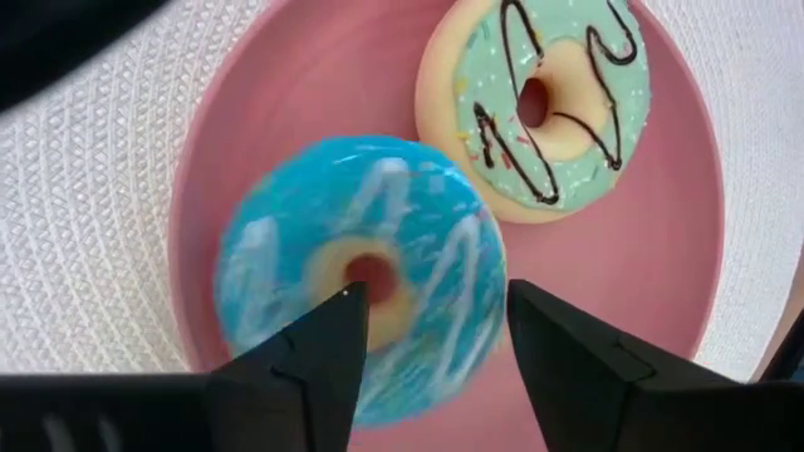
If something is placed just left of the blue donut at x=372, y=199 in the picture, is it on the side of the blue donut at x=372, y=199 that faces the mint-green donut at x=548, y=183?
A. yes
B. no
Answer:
B
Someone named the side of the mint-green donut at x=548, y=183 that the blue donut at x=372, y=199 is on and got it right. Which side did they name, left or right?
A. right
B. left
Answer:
B
